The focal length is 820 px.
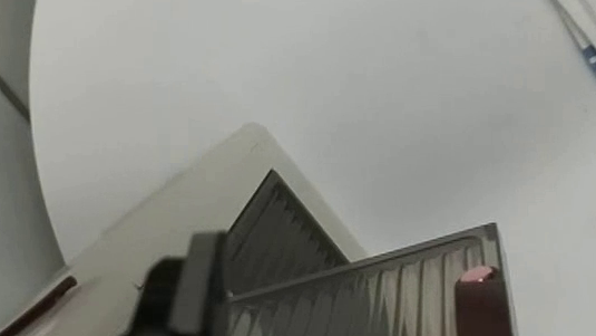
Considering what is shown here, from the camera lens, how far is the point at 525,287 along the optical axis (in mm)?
760

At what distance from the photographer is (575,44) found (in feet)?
2.252

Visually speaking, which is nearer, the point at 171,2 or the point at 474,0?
the point at 474,0

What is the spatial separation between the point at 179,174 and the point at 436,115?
0.253 m

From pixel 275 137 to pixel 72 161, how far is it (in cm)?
21.6

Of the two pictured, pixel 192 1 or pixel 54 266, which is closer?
pixel 192 1

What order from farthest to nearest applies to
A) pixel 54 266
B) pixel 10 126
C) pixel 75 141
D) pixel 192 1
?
pixel 10 126 > pixel 54 266 > pixel 75 141 > pixel 192 1

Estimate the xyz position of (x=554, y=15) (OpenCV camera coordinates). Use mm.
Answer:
(214, -128, 684)

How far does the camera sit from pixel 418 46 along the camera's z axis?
0.718 m

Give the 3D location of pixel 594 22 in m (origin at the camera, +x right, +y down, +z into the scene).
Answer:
(0.241, -0.118, 0.667)

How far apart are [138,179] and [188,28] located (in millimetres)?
163

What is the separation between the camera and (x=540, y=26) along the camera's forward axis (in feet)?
2.261

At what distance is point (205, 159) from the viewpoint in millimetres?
781

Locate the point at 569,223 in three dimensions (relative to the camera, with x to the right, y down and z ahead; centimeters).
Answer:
(24.3, 5.0, 73.2)

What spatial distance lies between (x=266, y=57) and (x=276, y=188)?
0.128 meters

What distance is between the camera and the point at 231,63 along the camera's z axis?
2.503ft

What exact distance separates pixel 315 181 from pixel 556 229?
8.81 inches

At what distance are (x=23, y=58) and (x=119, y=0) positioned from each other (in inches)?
15.79

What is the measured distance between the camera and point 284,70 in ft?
2.471

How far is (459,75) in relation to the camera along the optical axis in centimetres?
71.7

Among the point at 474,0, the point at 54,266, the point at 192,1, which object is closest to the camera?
the point at 474,0

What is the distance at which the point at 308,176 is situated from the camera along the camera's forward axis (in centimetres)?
77.7

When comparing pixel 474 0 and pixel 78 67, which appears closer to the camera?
pixel 474 0
